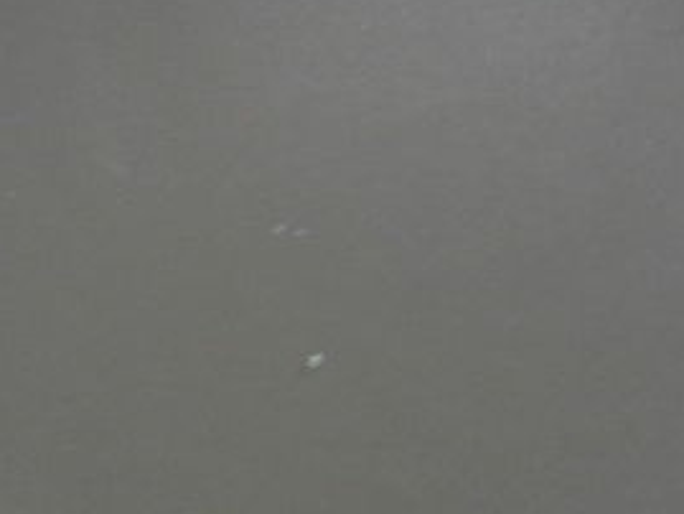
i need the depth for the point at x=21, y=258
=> In camera coordinates, the point at x=21, y=258 has a depth of 25.9 cm.
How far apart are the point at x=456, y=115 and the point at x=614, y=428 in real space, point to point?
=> The direct distance between the point at x=456, y=115 and the point at x=614, y=428 works out to 7.3 cm.
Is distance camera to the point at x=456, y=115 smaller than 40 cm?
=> Yes
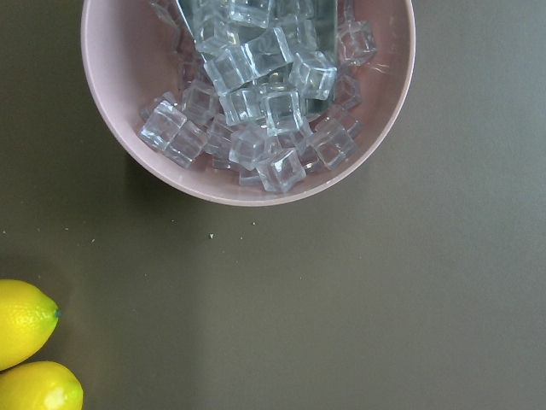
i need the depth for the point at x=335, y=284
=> In camera coordinates, the point at x=335, y=284 has a depth of 34.5 cm.
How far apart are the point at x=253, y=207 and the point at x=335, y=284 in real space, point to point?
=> The direct distance between the point at x=253, y=207 and the point at x=335, y=284 works out to 9.8 cm.
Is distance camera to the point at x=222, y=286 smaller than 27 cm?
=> No
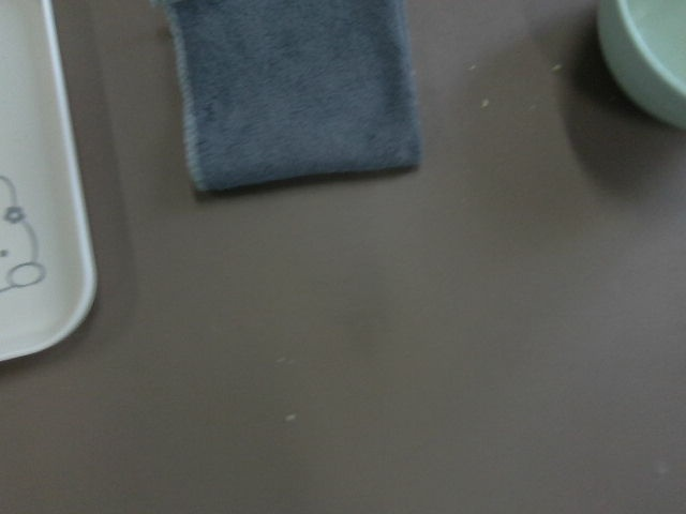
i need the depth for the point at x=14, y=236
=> In camera coordinates, the point at x=14, y=236 has a depth of 26.3 cm.
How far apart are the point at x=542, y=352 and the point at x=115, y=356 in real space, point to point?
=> The direct distance between the point at x=542, y=352 and the point at x=115, y=356 works out to 22.1 cm.
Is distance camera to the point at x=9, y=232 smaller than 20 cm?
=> No
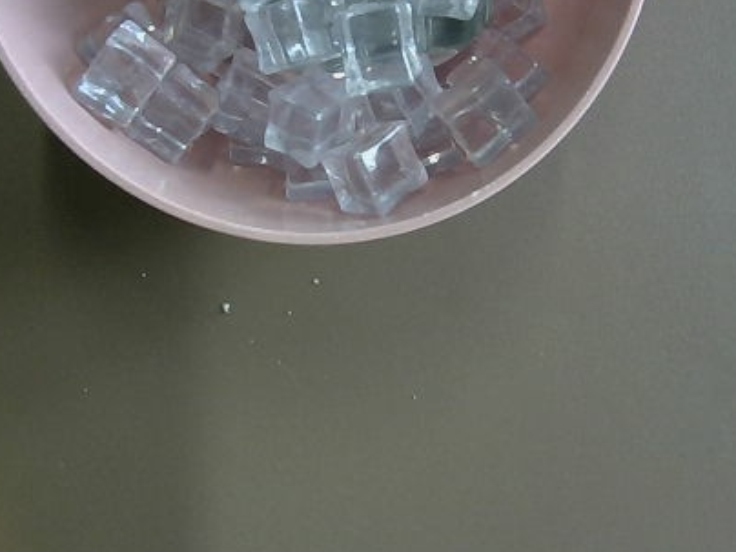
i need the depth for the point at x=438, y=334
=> In camera coordinates, the point at x=438, y=334 has a depth of 34.7 cm.
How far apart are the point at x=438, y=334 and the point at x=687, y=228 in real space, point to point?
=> The direct distance between the point at x=438, y=334 and the point at x=687, y=228 works out to 11.2 cm.
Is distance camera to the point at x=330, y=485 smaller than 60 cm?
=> Yes
